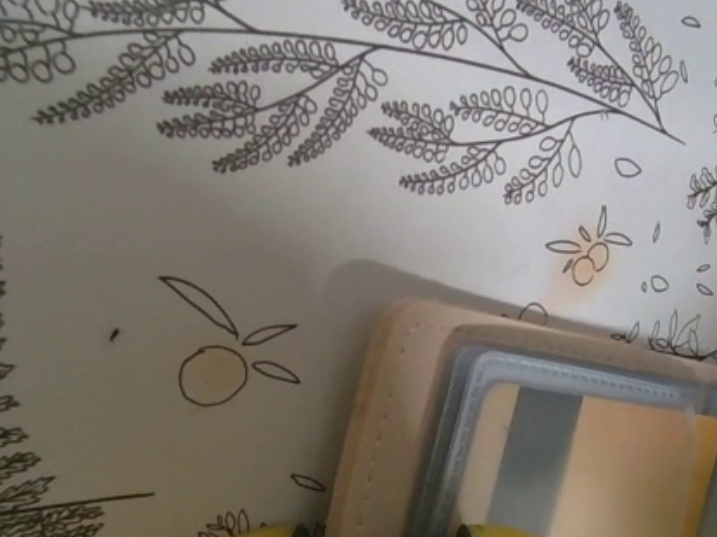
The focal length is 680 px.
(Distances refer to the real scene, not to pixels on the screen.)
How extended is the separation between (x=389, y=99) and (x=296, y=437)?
0.046 metres

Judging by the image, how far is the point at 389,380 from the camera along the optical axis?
8.8cm

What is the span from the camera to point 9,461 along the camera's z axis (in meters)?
0.073

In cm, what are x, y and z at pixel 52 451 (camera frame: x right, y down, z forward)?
(-3.4, 2.1, 7.5)

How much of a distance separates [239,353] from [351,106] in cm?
3.4

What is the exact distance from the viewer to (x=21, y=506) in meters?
0.074

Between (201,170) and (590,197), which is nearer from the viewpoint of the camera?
(201,170)

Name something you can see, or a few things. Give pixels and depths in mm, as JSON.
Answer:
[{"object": "card holder", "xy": [607, 472], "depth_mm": 107}]

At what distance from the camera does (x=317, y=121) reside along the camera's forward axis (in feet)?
0.277

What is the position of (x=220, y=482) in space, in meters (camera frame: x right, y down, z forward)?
(-0.018, 0.027, 0.085)

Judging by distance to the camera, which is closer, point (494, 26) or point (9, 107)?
point (9, 107)

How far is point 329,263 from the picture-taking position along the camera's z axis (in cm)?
8.8

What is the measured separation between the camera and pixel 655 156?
0.116 metres

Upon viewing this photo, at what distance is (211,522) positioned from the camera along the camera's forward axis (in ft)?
0.279

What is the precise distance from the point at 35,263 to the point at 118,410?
19 mm

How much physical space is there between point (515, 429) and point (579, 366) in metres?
0.015

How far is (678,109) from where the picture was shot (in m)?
0.117
